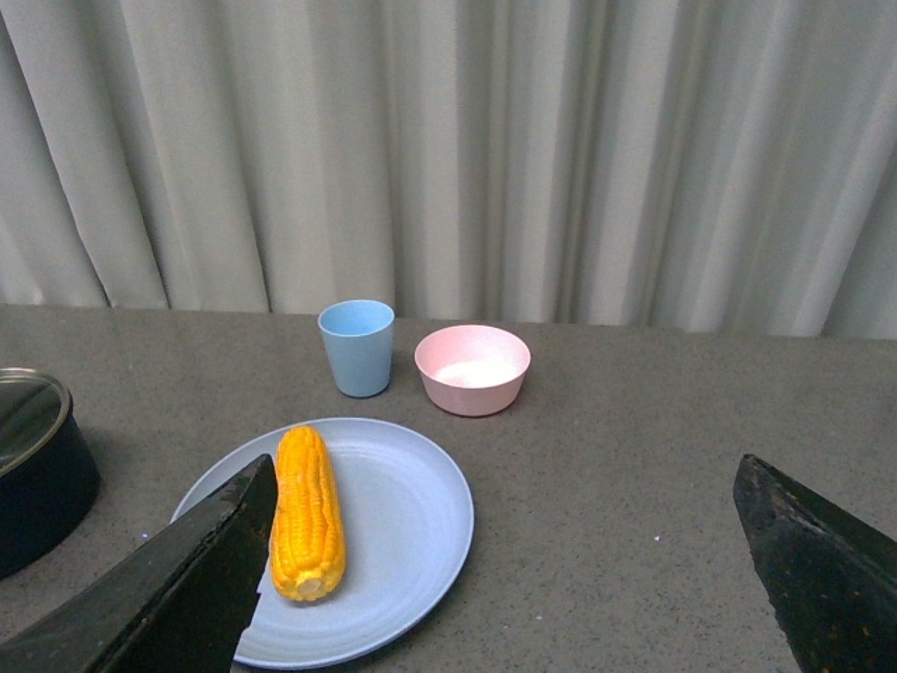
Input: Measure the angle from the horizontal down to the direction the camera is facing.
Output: Approximately 30 degrees
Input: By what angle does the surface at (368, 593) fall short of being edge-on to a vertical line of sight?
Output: Approximately 89 degrees
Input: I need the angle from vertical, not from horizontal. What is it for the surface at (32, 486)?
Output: Approximately 4 degrees
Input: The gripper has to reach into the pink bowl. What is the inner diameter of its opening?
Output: Approximately 12.1cm
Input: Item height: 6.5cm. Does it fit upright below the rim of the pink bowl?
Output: No
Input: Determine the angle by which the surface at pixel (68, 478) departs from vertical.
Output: Approximately 2 degrees
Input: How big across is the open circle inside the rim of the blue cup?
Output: Approximately 7.4cm
